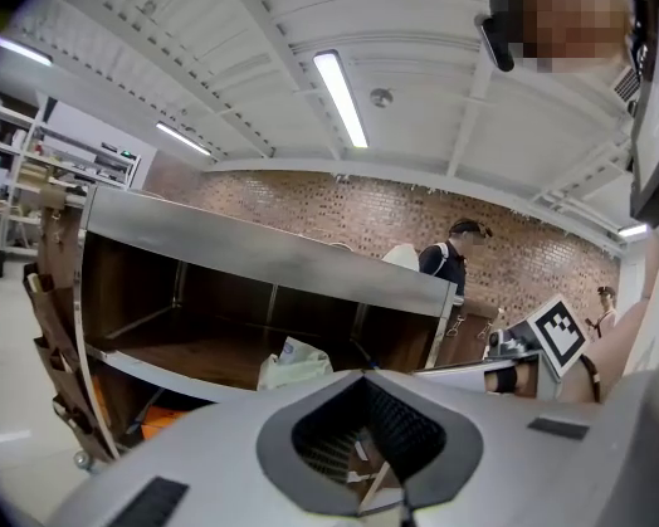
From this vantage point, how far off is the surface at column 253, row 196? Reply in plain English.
Measured from the camera, the surface at column 253, row 196 is 3.16 m away.
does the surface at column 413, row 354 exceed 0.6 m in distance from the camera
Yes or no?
no
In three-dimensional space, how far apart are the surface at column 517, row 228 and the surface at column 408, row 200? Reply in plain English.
The surface at column 517, row 228 and the surface at column 408, row 200 are 1.58 m apart.
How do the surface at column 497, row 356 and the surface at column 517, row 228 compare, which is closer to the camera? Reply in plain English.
Weighing the surface at column 497, row 356 against the surface at column 517, row 228 for camera distance, the nearer is the surface at column 497, row 356.
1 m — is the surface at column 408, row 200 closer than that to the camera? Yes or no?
no
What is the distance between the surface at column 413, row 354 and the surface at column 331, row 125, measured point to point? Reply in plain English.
The direct distance between the surface at column 413, row 354 and the surface at column 331, row 125 works out to 2.77 m.
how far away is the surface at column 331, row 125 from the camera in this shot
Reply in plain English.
The surface at column 331, row 125 appears at a camera distance of 2.24 m.
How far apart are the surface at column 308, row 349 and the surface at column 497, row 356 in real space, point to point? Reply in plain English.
The estimated distance from the surface at column 497, row 356 to the surface at column 308, row 349 is 0.35 m.
